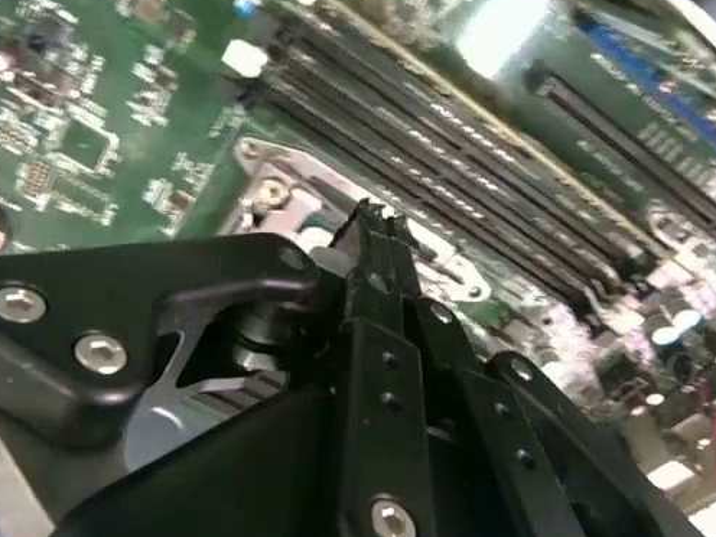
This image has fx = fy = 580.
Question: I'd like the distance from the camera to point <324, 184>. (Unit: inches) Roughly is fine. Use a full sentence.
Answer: In camera coordinates, point <324, 184> has a depth of 7 inches.

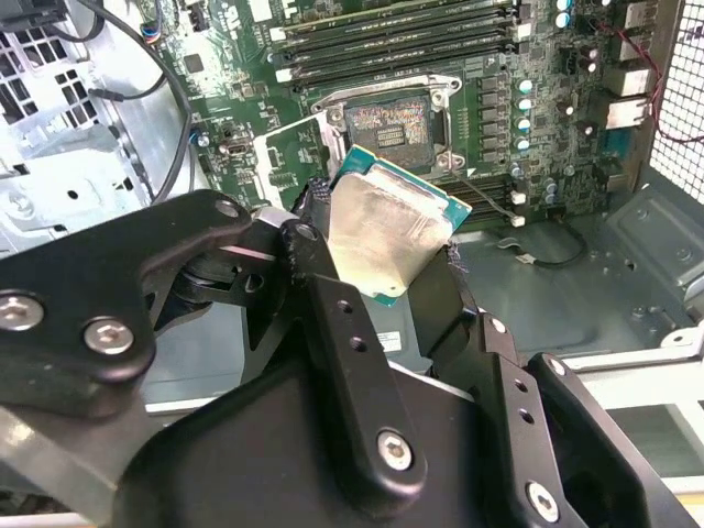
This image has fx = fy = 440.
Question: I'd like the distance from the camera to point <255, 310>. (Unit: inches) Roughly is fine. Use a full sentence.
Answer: In camera coordinates, point <255, 310> has a depth of 4 inches.

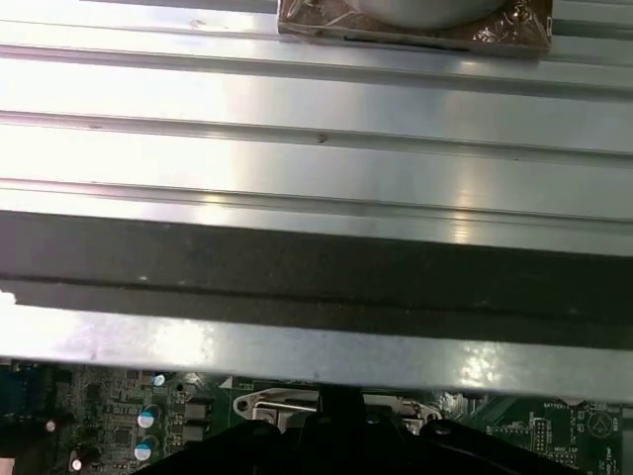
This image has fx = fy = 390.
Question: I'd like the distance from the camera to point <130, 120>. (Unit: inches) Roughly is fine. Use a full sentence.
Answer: In camera coordinates, point <130, 120> has a depth of 9 inches.

